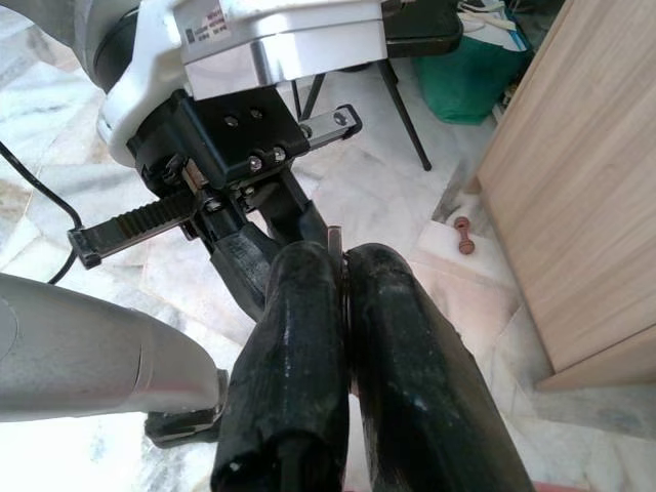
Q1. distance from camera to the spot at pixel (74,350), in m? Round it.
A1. It's about 0.28 m away.

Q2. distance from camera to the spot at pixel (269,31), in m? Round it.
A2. It's about 0.09 m away.

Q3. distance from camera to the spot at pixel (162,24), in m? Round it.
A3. It's about 0.11 m away.

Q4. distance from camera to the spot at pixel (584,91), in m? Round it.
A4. It's about 0.70 m away.

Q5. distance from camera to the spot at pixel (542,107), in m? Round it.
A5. It's about 0.82 m away.

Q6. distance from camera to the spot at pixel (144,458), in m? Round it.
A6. It's about 0.76 m away.

